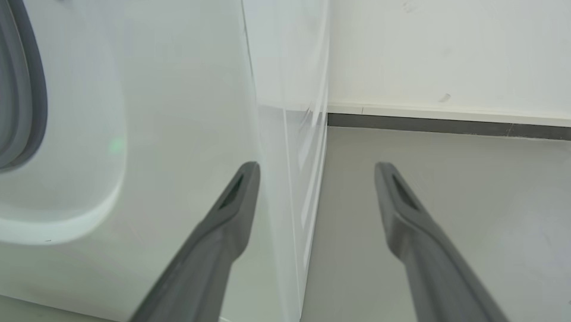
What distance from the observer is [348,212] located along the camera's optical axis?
2.009 ft

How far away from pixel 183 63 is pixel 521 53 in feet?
2.597

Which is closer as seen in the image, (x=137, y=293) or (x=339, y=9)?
(x=137, y=293)

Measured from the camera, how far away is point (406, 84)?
2.398ft

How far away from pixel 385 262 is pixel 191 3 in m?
0.512

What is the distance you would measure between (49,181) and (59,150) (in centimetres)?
5.1

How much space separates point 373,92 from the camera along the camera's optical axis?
2.520ft

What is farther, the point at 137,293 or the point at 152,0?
the point at 137,293

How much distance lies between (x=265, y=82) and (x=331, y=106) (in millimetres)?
668

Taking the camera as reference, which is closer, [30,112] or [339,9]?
[30,112]

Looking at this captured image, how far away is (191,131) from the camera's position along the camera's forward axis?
170 millimetres

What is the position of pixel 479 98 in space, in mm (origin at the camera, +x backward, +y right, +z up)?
(-704, 499, 161)

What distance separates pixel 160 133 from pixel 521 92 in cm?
84.4

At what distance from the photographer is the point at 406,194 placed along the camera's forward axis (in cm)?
9.1

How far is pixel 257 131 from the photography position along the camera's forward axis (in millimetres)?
165

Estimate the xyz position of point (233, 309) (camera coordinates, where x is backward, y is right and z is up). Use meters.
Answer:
(-0.327, -0.056, -0.161)

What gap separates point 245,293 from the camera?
298mm

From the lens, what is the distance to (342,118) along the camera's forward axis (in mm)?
838

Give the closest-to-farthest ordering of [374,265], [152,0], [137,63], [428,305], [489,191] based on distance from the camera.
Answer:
1. [428,305]
2. [152,0]
3. [137,63]
4. [374,265]
5. [489,191]

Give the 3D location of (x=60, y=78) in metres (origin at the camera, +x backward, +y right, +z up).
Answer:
(-0.191, -0.140, 0.051)

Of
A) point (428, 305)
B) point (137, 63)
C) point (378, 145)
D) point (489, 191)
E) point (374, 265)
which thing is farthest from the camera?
point (378, 145)

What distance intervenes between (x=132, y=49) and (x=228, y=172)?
0.273 feet

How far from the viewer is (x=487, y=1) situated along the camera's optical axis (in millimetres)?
578
